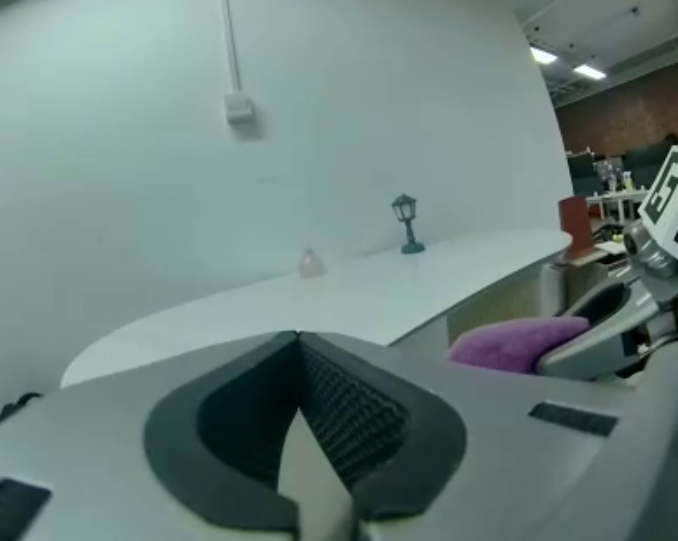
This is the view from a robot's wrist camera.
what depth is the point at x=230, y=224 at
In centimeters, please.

The depth is 77cm.

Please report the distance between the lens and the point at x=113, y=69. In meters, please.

The depth is 0.52m.

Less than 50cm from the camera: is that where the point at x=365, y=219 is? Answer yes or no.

No

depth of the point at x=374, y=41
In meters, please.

Approximately 0.82m.

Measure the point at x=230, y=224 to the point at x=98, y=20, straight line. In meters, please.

That's roughly 0.98m.

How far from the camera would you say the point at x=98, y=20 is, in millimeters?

Looks like 436mm.

